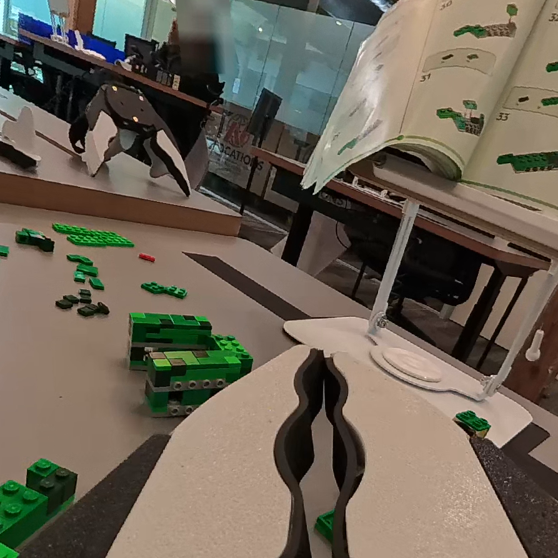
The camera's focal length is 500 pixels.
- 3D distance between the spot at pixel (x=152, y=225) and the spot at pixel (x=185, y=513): 64.1 centimeters
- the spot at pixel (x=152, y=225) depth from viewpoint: 69.1 centimeters
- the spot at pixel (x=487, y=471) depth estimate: 7.9 centimeters
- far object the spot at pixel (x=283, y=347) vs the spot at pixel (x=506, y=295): The spot at pixel (x=506, y=295)
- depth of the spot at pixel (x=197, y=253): 63.6 centimeters
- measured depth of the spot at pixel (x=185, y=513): 7.4 centimeters
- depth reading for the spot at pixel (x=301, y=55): 534.5 centimeters
